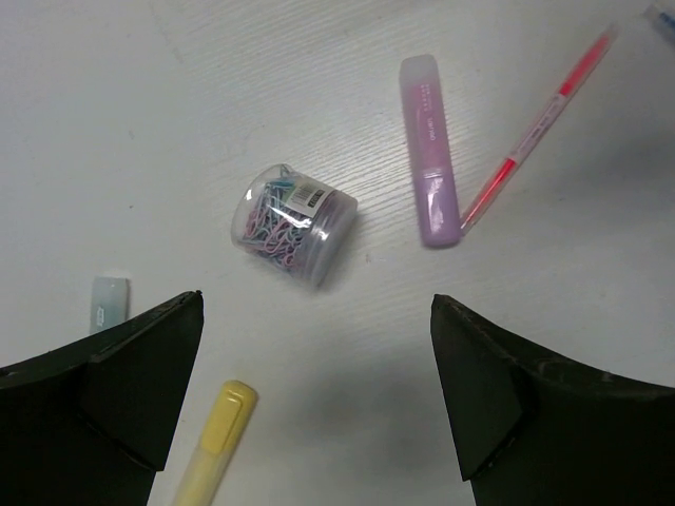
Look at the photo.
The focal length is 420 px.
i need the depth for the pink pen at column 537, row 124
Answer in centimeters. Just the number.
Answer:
25.3
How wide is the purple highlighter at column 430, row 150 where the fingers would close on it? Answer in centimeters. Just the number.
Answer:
2.3
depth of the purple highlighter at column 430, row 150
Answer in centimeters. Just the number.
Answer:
24.9
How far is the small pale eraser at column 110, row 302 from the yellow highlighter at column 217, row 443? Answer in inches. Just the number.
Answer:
4.8
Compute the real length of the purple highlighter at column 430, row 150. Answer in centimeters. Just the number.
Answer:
12.0
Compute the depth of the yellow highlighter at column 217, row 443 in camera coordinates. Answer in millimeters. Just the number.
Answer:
267
